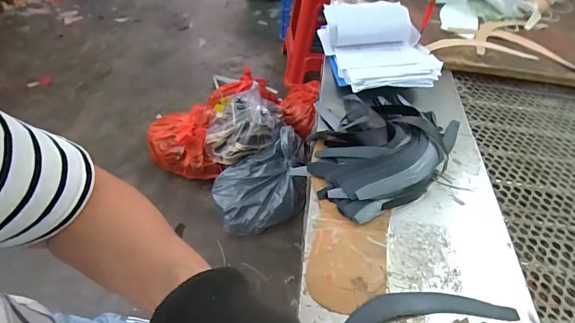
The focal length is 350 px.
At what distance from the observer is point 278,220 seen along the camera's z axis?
3.887 feet

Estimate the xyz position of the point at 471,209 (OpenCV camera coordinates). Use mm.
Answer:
(224, 58, 430)

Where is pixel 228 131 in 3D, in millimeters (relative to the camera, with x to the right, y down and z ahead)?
(-203, -103, 1209)

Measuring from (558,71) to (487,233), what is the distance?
0.44 meters

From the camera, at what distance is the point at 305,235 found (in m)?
0.39

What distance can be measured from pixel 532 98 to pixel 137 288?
2.333 ft

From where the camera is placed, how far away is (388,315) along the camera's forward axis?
1.084ft

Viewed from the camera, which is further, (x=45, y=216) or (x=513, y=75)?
(x=513, y=75)

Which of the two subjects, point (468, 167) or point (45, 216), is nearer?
point (45, 216)

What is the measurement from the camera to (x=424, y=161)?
0.43 meters

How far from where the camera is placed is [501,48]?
27.22 inches

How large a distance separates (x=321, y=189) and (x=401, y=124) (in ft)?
0.53

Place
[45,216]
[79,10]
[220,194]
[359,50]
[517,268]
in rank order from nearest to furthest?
[45,216], [517,268], [359,50], [220,194], [79,10]

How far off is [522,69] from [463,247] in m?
0.46

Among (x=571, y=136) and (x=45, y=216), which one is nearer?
(x=45, y=216)

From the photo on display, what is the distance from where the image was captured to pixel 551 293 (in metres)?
0.38

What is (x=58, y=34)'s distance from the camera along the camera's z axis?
2.01 meters

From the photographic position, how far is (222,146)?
1.23 metres

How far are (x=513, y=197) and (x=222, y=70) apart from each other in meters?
1.60

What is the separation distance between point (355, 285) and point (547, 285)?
0.740 feet

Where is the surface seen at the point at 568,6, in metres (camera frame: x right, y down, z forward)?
(0.699, -0.387, 0.877)

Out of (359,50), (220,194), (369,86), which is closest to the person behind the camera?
(369,86)

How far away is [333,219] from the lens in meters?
0.40
